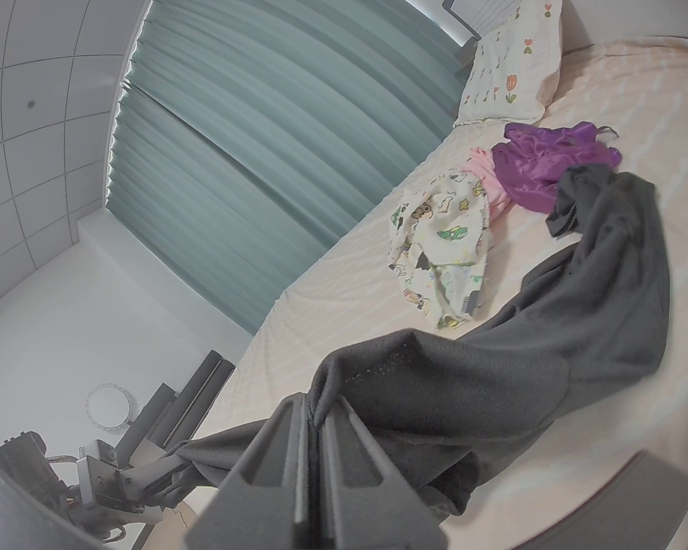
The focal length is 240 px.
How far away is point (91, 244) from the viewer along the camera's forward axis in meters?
1.894

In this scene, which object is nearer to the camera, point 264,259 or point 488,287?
point 488,287

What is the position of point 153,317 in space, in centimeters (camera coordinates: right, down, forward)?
(-224.1, 52.4, 227.1)

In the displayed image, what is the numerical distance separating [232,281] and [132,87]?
7.340 feet

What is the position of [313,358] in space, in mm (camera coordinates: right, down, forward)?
(-76, 219, 602)

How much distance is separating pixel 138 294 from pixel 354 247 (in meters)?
2.683

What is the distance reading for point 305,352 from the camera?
67.0cm

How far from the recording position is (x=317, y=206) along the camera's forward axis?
5.723ft

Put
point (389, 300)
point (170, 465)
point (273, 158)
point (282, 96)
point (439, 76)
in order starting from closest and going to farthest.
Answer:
point (170, 465) → point (389, 300) → point (439, 76) → point (282, 96) → point (273, 158)

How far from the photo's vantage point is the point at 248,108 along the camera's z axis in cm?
138.2

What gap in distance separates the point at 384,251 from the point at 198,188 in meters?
1.898

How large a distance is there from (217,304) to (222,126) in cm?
201.1

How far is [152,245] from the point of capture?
2315 millimetres

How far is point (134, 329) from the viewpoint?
2046 mm

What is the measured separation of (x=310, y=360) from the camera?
1.992 feet

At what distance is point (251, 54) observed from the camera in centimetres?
115.7

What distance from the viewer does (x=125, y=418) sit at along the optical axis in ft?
5.157

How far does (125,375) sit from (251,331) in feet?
5.187

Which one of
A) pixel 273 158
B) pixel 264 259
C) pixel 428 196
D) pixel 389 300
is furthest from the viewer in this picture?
pixel 264 259

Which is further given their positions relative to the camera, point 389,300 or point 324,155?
point 324,155

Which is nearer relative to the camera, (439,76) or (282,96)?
(439,76)

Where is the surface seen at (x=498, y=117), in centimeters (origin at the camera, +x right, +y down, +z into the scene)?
(49.2, -47.2, 59.4)

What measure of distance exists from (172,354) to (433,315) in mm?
2940
